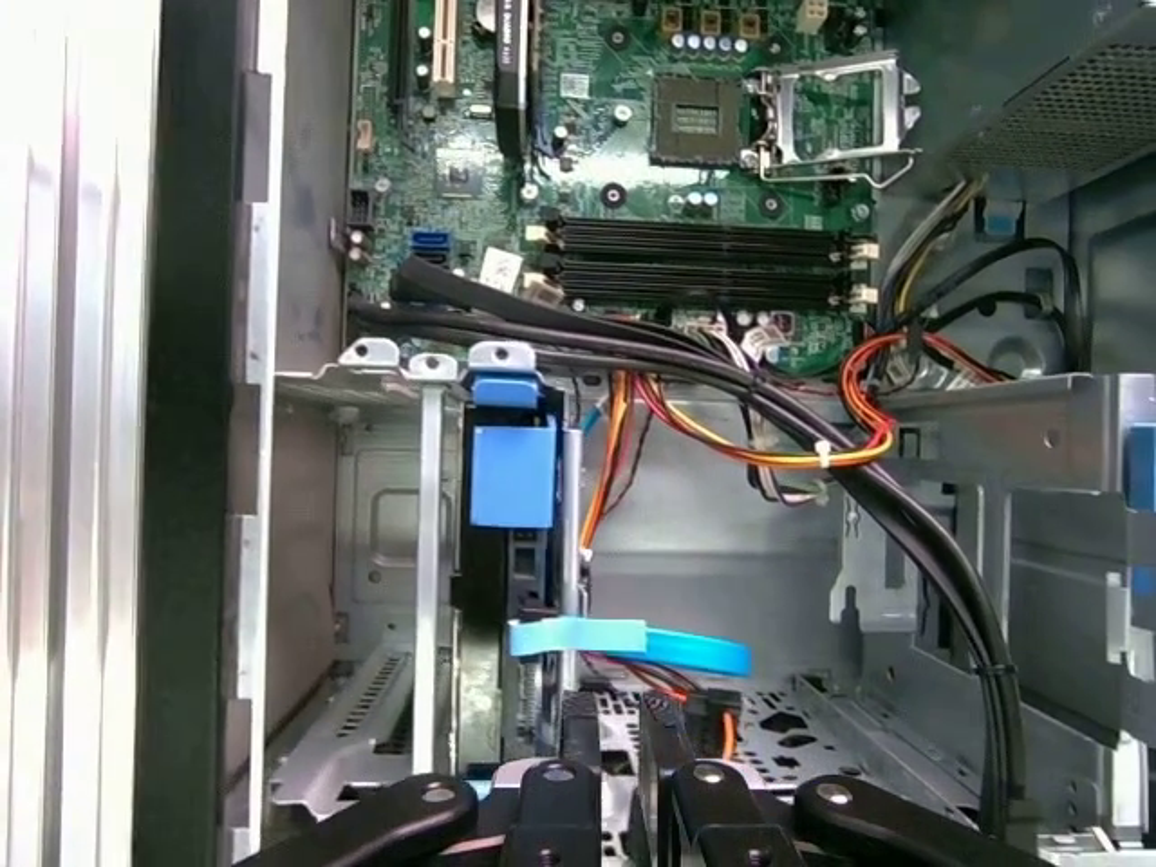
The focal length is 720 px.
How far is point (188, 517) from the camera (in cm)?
16.4
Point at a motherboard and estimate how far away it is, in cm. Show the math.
Pixel: (624, 158)
Endpoints: (351, 156), (875, 190)
Span in the image = sqrt((875 - 351)^2 + (190 - 156)^2) = 525 px
Actual span ≈ 24.6 cm
Distance from the camera = focal length * actual span / span in the image = 720 * 24.6 / 525 = 33.7 cm
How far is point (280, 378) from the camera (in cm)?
18.8
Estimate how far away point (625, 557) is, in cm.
34.5
